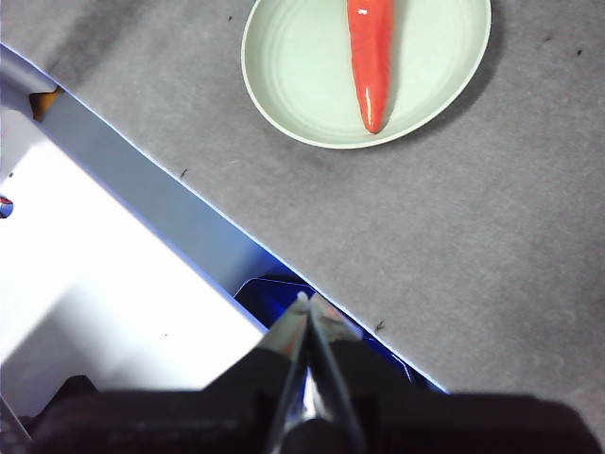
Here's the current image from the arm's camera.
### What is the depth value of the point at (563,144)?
29.9 cm

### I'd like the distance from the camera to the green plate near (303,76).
37.2 cm

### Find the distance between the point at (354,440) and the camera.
7.2 cm

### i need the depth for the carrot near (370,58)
32.5 cm

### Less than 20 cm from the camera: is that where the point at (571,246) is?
no

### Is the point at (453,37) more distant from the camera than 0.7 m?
no

